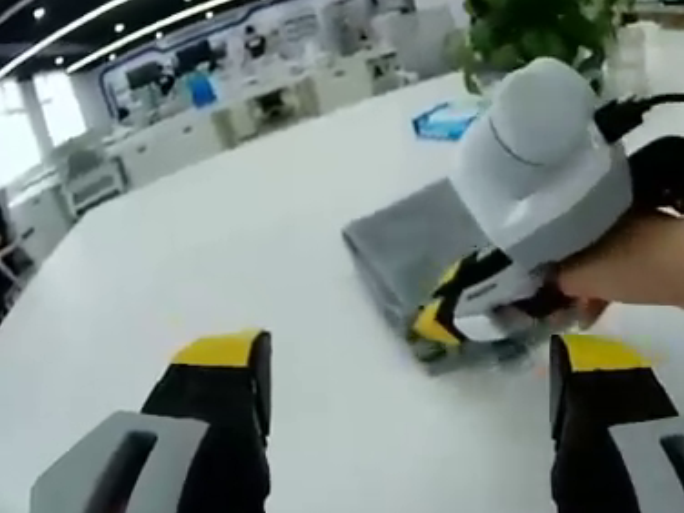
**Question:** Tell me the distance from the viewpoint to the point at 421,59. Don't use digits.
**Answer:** two hundred twenty-five centimetres

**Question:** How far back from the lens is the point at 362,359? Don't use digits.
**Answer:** thirty-one centimetres

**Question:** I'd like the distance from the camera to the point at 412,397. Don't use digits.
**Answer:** twenty-six centimetres

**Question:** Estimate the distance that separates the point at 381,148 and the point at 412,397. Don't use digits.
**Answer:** fifty-six centimetres

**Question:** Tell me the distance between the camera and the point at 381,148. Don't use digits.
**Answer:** seventy-three centimetres

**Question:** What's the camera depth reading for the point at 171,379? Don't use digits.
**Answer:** nine centimetres

